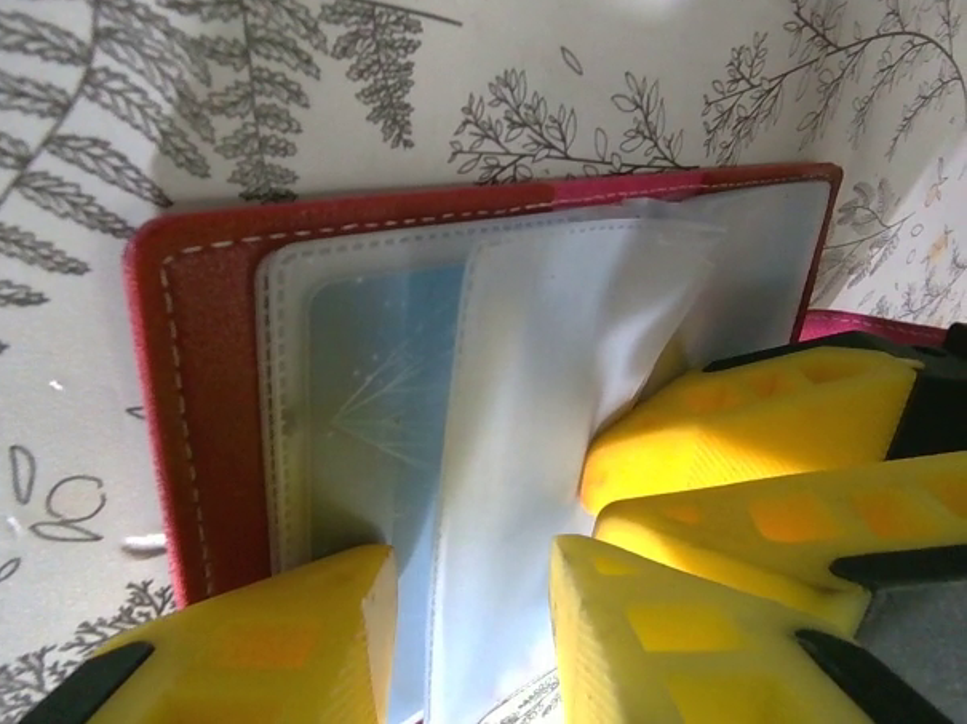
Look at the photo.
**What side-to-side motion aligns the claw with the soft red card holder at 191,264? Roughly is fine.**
Roughly 3 cm to the left for the soft red card holder at 191,264.

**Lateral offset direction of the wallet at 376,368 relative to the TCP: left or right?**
Should be left.

